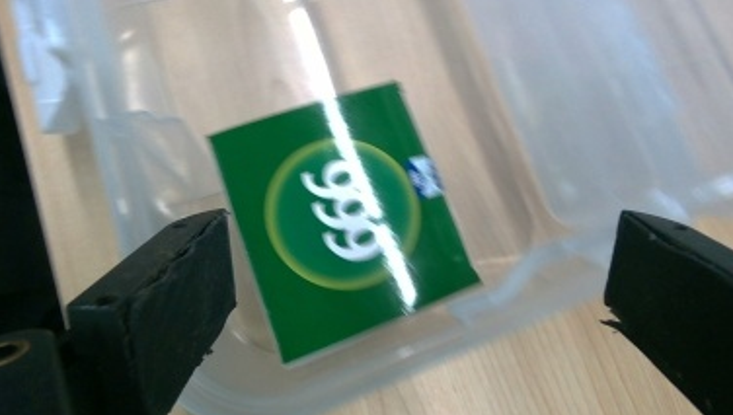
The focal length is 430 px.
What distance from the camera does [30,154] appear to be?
223mm

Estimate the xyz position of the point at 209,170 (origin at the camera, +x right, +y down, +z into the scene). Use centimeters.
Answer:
(-8.6, -2.0, 23.5)

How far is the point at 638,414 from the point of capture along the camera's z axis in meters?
0.234

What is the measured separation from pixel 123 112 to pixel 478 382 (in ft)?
0.804

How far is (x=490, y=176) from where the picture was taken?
0.257 m

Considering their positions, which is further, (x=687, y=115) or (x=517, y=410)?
(x=687, y=115)

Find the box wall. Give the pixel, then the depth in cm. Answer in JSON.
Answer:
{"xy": [595, 143], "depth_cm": 27.3}

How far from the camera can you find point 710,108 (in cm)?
28.7

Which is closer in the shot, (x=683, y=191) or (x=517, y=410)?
(x=517, y=410)

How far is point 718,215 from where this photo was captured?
26.9 centimetres

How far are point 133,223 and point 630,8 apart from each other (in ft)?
1.174

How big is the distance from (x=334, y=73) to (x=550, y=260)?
17.2cm

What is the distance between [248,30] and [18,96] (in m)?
0.127

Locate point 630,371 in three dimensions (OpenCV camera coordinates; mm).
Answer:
(152, 94, 239)

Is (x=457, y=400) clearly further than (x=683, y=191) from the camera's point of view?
No

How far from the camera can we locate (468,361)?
228mm

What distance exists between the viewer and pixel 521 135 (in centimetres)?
26.7

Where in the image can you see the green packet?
[346, 213]

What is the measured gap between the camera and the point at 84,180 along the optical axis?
0.225 meters
